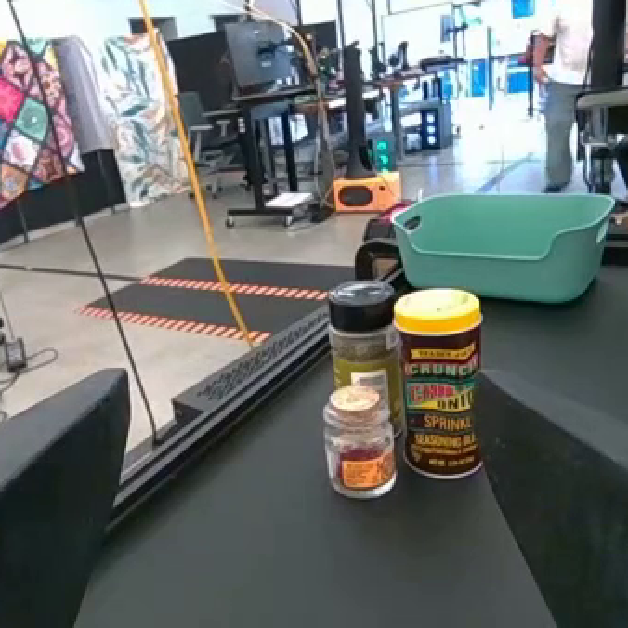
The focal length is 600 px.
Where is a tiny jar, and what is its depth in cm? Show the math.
Pixel: (361, 439)
Edges: (356, 386), (362, 498)
Size in the image = √((362 − 356)² + (498 − 386)²) = 112 px
True size ≈ 6.7 cm
Distance from the camera = focal length × true size ÷ size in the image = 600 × 6.7 ÷ 112 = 35.9 cm
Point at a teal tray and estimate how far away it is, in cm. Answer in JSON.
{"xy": [469, 236], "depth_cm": 73.4}
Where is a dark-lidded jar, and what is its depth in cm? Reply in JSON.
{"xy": [365, 339], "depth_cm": 39.0}
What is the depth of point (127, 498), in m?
0.373
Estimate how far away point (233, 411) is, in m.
0.456
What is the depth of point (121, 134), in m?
5.485
